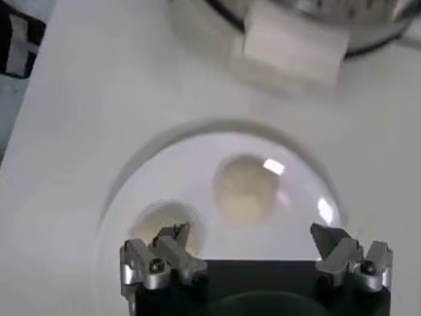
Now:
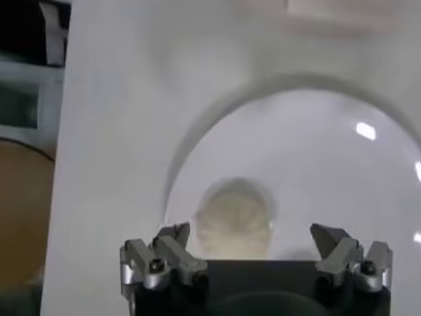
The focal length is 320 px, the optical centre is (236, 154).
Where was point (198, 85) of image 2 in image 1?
[149, 115]
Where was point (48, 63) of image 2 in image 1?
[7, 72]
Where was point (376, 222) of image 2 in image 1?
[290, 253]
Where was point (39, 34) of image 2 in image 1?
[3, 43]
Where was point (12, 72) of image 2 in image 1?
out of view
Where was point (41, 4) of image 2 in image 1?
[11, 15]
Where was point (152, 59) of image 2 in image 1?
[111, 87]
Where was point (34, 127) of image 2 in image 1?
out of view
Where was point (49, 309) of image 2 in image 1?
out of view
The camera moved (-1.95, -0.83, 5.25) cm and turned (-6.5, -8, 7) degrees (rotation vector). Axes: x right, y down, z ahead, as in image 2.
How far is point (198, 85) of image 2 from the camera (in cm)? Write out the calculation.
Same point in image 1: (149, 115)
Lens distortion: small
Corrected for the turn = (149, 115) rotated by (6.5, 8, -7) degrees = (188, 87)
Parallax in x = 188 - 198 = -10 px
Pixels from centre = 188 - 236 = -48 px
Depth = (focal length * move right - pixels from centre * move ahead) / parallax = (320 * (-1.95) - (-48) * 5.25) / (-10) = (-624 - (-252)) / (-10) = -372 / (-10) = 37.2 cm
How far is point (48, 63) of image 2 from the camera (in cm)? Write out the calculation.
Same point in image 1: (7, 72)
Lens distortion: small
Corrected for the turn = (7, 72) rotated by (6.5, 8, -7) degrees = (54, 66)
Parallax in x = 54 - 48 = 6 px, too small to triangulate
Depth by eye ~ 77.1 cm
